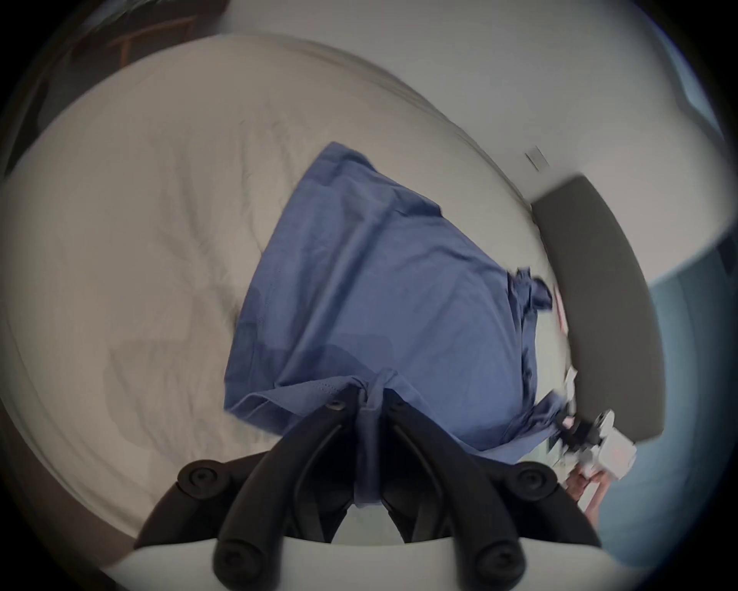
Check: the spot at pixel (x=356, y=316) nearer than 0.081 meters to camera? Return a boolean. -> False
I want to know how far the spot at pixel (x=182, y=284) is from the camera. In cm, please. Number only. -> 12.7
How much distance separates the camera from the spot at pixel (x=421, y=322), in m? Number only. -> 0.243
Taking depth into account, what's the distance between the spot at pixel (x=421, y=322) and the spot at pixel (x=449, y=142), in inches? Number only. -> 28.5
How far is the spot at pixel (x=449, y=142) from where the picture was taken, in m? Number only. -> 0.616
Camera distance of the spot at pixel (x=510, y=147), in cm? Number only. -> 89.6
